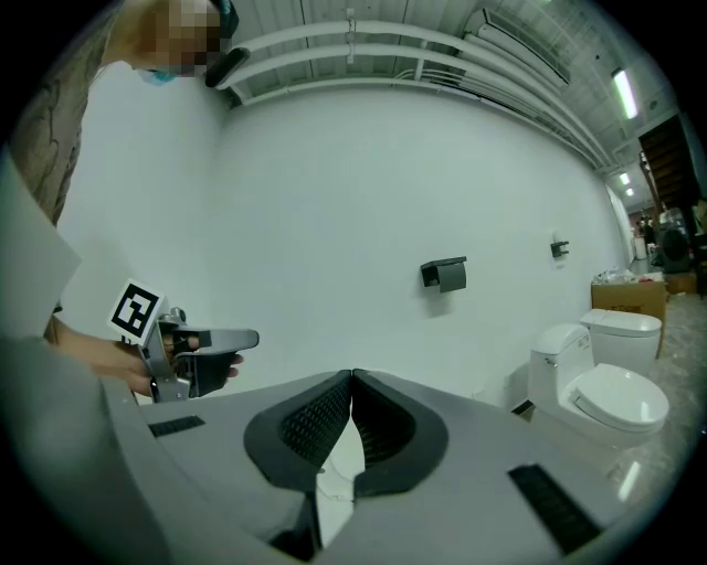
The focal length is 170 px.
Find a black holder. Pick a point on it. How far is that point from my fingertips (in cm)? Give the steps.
Where the fingertips would meet: at (343, 362), depth ≈ 10.7 cm
Black holder: at (444, 274), depth ≈ 60.9 cm
Ahead = object depth − fingertip depth = 60.9 − 10.7 = 50.2 cm
Right of the fingertips ≈ 36.4 cm
Down from the fingertips ≈ -9.1 cm
Straight-line distance = √(ahead² + right² + down²) = √(50.2² + 36.4² + (-9.1)²) = 62.7 cm
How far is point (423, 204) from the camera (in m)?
0.73
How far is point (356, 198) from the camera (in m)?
0.73
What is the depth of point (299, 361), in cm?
68.0
